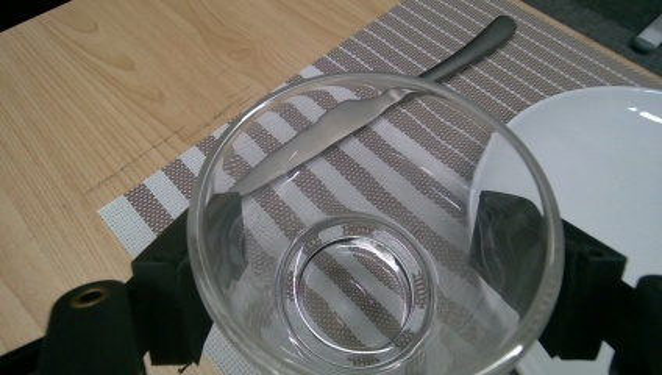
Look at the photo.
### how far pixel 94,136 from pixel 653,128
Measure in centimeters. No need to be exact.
~32 cm

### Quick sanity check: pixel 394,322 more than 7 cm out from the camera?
yep

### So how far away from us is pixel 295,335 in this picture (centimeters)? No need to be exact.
~14 cm

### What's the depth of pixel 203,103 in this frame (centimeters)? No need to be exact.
~21 cm

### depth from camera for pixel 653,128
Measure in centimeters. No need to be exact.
~19 cm

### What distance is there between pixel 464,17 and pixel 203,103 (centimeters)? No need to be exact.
~19 cm

